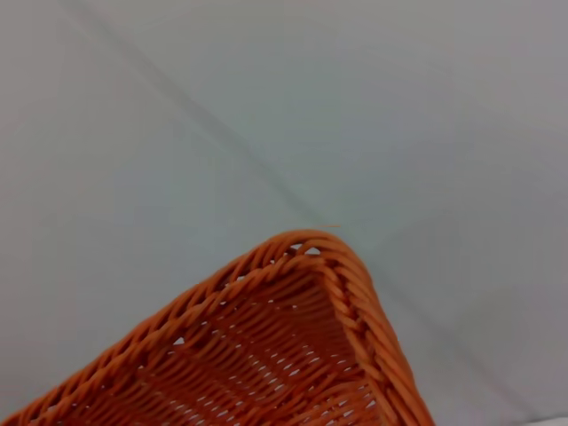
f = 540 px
Please tell me the depth of the spot at pixel 79,324 as seen from the camera. Answer in a sentence.
Answer: The depth at the spot at pixel 79,324 is 51.6 centimetres.
I need to know which of the spot at pixel 506,25 and the spot at pixel 473,185 is farther from the camera. Answer in a sentence.
Answer: When the spot at pixel 506,25 and the spot at pixel 473,185 are compared by camera distance, the farther is the spot at pixel 473,185.
Calculate the distance from the spot at pixel 78,200 to the spot at pixel 473,185. Answer in a sentence.
Answer: The vector from the spot at pixel 78,200 to the spot at pixel 473,185 has a length of 32.0 centimetres.
Which one is closer up, the spot at pixel 555,42 or the spot at pixel 358,244? Answer in a sentence.
Answer: Looking at the spot at pixel 555,42 and the spot at pixel 358,244, the camera sits closer to the spot at pixel 555,42.
Please give distance of the spot at pixel 358,244 from the spot at pixel 456,112. Answer in a sentence.
Answer: Taking depth into account, the spot at pixel 358,244 and the spot at pixel 456,112 are 12.9 centimetres apart.
